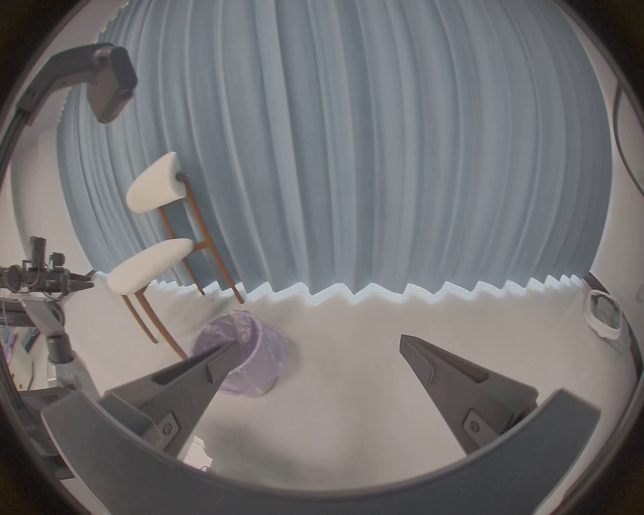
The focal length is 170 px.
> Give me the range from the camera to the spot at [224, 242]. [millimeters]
817
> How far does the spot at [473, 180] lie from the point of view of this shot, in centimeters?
49.5
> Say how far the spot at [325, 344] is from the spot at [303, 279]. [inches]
14.0
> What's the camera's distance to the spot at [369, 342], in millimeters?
619
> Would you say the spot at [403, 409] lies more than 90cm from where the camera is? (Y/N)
N
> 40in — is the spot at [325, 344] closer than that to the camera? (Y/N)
Y
